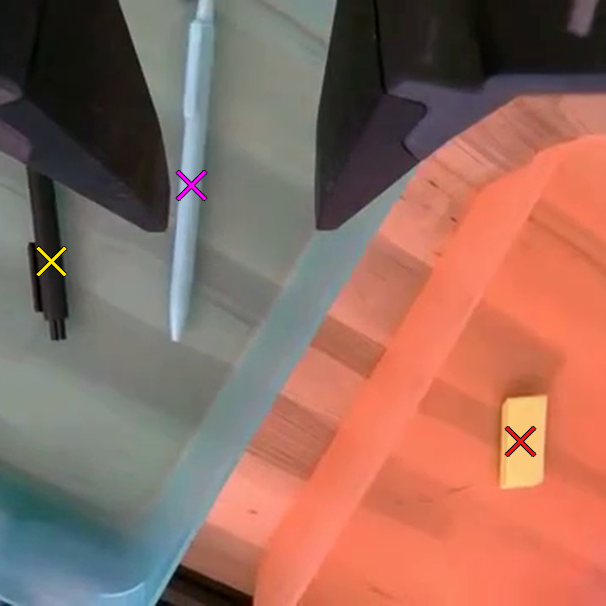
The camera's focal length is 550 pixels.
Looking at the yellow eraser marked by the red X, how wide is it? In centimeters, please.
2.2 cm
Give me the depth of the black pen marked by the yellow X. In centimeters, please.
23.3 cm
